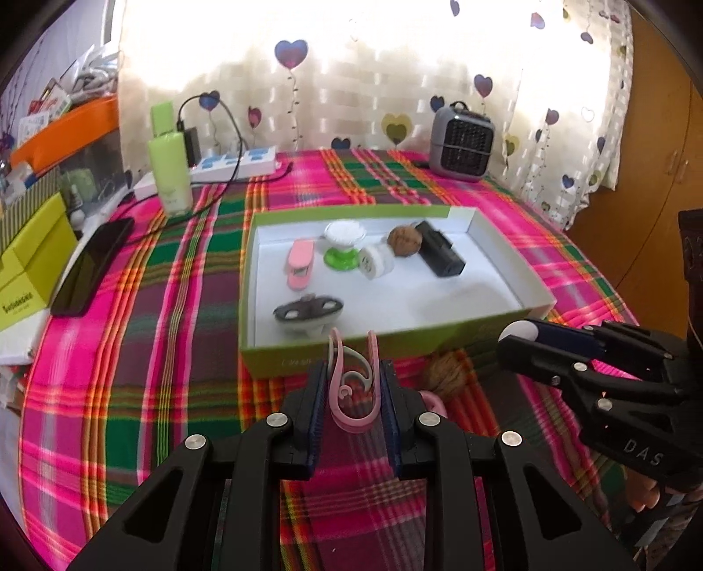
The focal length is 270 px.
Input: State how much farther from the camera the point at x=215, y=87 is than the point at x=492, y=420. Roughly is fine. Use a full sentence.
Output: Seen from the camera, the point at x=215, y=87 lies further off than the point at x=492, y=420 by about 209 millimetres.
Input: What's the depth of the point at x=285, y=465 in this frame? Roughly is fine. Use a full sentence.
Output: The range from the camera to the point at x=285, y=465 is 65 millimetres.
Input: From the camera's point of view, how much farther is the point at x=514, y=199 than the point at x=409, y=290? Roughly is fine. Use a full sentence.
Output: Seen from the camera, the point at x=514, y=199 lies further off than the point at x=409, y=290 by about 188 millimetres.
Input: Based on this photo, what's the distance between the point at x=409, y=290 and the point at x=492, y=420? Roughly is fine. Use a full sentence.
Output: The real-world distance between the point at x=409, y=290 and the point at x=492, y=420 is approximately 123 millimetres.
Input: Of the two, the point at x=309, y=191 and the point at x=321, y=157, which one is farther back? Use a full sentence.
Output: Measured from the camera, the farther of the point at x=309, y=191 and the point at x=321, y=157 is the point at x=321, y=157.
